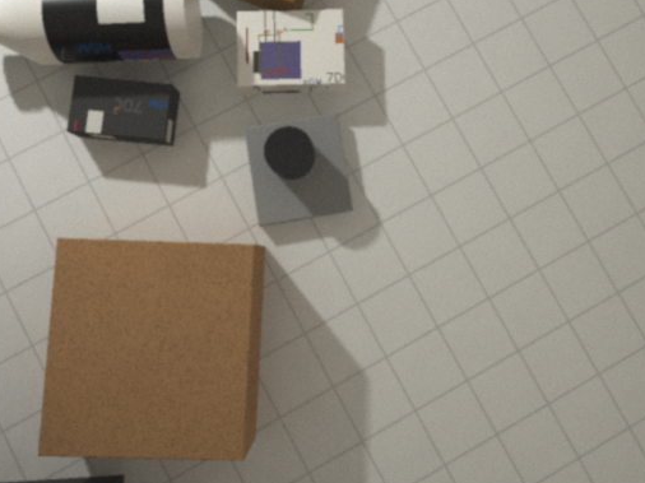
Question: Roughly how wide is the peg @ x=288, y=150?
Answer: 3.9 centimeters.

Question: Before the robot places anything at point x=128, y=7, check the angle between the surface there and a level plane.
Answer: 5°.

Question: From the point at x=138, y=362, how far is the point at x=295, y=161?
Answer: 18.5 centimeters.

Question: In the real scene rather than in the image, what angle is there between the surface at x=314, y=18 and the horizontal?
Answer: 0°.

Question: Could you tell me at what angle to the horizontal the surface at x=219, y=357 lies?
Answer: 0°.

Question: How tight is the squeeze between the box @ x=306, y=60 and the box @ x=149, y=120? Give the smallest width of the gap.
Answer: 5.2 centimeters.

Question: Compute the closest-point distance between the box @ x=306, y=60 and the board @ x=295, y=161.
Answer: 2.1 centimeters.

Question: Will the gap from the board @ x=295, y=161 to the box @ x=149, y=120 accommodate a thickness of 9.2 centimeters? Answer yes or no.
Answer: No.

